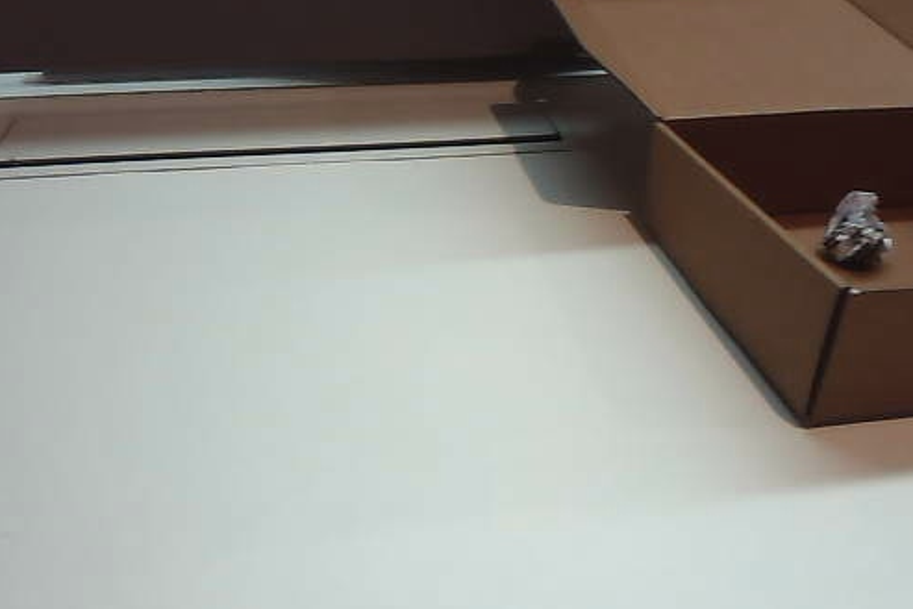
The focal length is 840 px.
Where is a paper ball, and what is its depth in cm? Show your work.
Pixel: (854, 230)
Edge pixels: (844, 265), (879, 196)
Size in pixels = sqrt((879 - 844)^2 + (265 - 196)^2) = 77 px
Actual size ≈ 4.1 cm
Distance = focal length * actual size / size in pixels = 840 * 4.1 / 77 = 44.7 cm
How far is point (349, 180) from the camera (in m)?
0.531
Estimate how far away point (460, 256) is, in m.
0.452
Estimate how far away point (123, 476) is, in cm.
31.1
